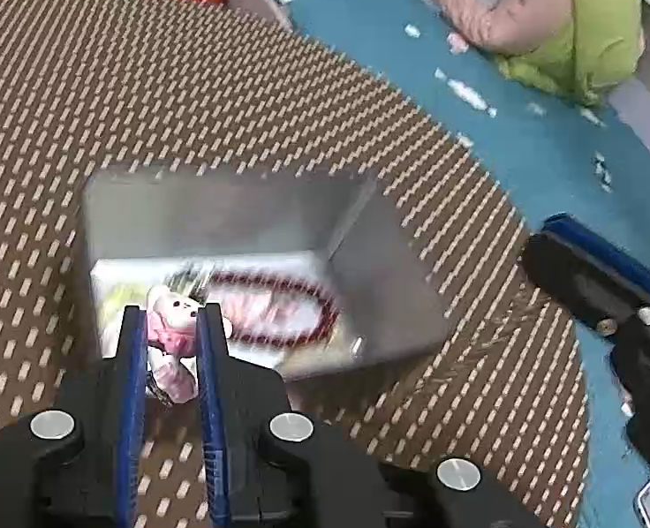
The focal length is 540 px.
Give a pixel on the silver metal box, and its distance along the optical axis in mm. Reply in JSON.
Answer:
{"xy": [386, 291], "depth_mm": 269}

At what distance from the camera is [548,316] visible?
0.38 m

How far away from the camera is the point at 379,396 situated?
26.3cm

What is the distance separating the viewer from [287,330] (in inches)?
10.91

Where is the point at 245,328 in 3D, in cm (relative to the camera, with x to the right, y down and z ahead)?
(-3.8, 3.2, 26.8)

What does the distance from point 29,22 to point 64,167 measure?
162 mm

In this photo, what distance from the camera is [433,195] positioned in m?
0.40

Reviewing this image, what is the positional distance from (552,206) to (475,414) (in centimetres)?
87.7

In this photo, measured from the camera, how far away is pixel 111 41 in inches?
14.40

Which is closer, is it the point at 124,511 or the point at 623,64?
the point at 124,511

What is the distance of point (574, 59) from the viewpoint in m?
1.34

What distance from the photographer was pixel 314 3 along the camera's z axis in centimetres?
119.3

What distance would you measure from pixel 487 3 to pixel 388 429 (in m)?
1.43

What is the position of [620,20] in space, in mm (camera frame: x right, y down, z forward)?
(890, -620, 1285)

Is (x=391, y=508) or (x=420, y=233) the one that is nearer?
(x=391, y=508)

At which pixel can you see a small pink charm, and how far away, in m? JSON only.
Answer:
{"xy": [170, 327], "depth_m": 0.130}

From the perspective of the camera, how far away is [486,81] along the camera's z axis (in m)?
1.30

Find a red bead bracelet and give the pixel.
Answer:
(298,313)

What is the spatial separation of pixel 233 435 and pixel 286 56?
416 mm

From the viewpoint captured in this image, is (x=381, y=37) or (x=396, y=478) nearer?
(x=396, y=478)
